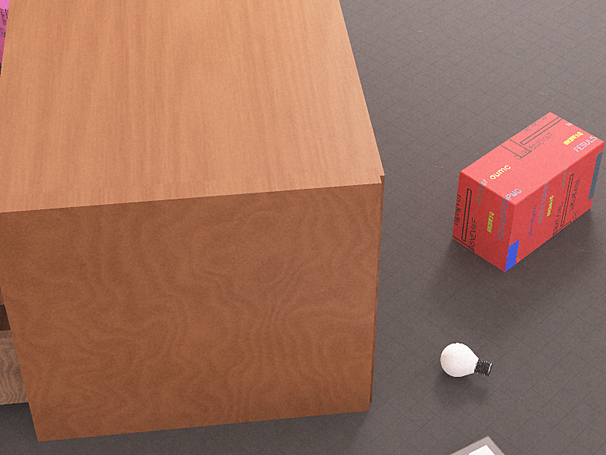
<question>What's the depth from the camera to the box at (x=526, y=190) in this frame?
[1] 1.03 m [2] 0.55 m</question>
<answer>[1] 1.03 m</answer>
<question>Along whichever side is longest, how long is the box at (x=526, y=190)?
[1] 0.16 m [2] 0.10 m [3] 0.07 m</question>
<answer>[1] 0.16 m</answer>
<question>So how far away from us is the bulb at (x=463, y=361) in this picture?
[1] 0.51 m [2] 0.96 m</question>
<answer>[2] 0.96 m</answer>
